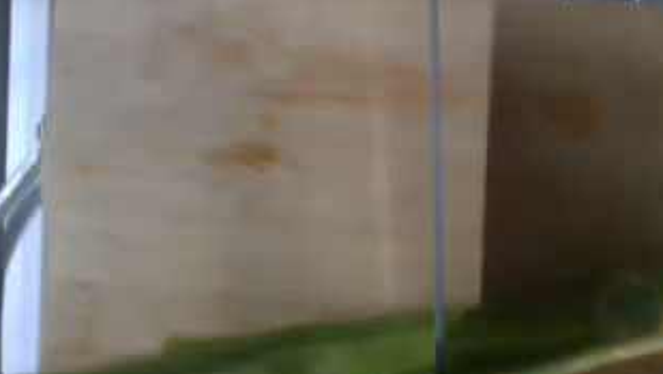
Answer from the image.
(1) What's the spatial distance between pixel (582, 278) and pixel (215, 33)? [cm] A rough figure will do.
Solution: about 13 cm
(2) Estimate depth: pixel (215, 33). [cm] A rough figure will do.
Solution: about 29 cm
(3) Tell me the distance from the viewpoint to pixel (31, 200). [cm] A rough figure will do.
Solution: about 31 cm
